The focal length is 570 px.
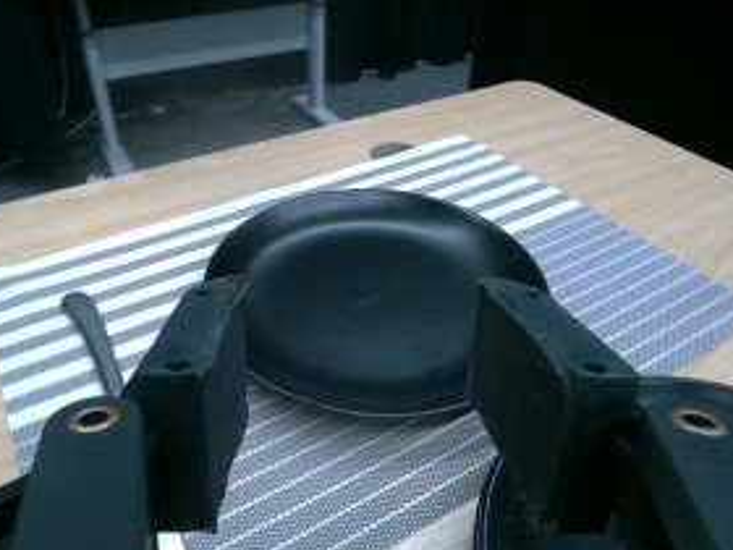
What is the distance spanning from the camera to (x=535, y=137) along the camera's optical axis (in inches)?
22.98

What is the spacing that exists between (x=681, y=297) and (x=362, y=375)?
0.770 feet

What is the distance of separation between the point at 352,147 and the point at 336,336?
26.2 centimetres

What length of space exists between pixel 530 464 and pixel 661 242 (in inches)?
16.77

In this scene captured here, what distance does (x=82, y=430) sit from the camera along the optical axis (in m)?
0.063

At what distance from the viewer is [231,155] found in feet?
1.728

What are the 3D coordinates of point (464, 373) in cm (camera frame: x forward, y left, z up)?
(32.4, -5.4, -5.5)

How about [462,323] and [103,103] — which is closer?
[462,323]

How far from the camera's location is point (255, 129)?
6.465ft

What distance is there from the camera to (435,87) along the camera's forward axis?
237.4 cm

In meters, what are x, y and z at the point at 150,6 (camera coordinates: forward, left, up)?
(1.753, 0.684, 0.850)

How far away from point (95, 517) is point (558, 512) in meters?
0.058

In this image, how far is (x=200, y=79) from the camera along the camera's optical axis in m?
2.116

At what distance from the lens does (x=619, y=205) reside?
493mm

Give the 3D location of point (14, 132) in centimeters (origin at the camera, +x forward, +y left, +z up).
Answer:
(147.7, 96.9, 39.4)

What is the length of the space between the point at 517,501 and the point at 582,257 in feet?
0.773

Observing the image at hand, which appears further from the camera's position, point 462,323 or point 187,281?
point 187,281

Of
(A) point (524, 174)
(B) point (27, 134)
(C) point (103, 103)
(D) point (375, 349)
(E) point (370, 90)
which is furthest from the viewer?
(E) point (370, 90)

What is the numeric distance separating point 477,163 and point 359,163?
10.8 cm

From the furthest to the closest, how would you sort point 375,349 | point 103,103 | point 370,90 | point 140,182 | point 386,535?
point 370,90 > point 103,103 > point 140,182 > point 375,349 > point 386,535

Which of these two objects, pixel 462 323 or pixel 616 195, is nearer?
pixel 462 323

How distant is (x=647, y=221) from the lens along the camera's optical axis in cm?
47.6

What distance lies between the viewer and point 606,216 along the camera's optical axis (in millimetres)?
479
